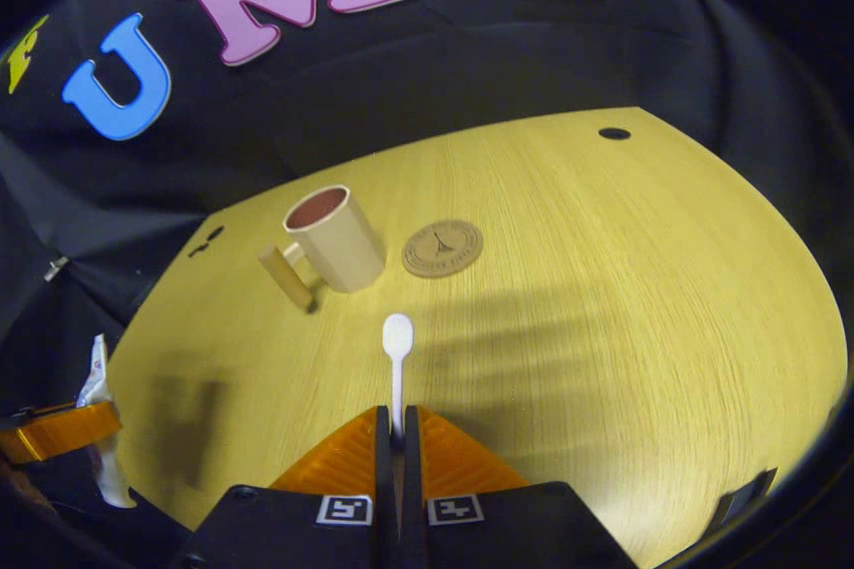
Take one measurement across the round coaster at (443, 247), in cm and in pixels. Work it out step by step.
Actual size ≈ 9.0 cm
Opposite edges: (404, 261), (482, 235)
Size in the image = √((482 - 404)² + (261 - 235)²) = 82 px
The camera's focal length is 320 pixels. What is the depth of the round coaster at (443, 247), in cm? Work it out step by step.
Distance = focal length × actual size / size in the image = 320 × 9.0 / 82 = 35.1 cm
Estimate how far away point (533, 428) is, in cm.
17.1
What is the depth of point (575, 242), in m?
0.267
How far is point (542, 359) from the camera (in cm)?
20.5
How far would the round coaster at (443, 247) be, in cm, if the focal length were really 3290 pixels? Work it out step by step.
Distance = focal length × actual size / size in the image = 3290 × 9.0 / 82 = 361.1 cm
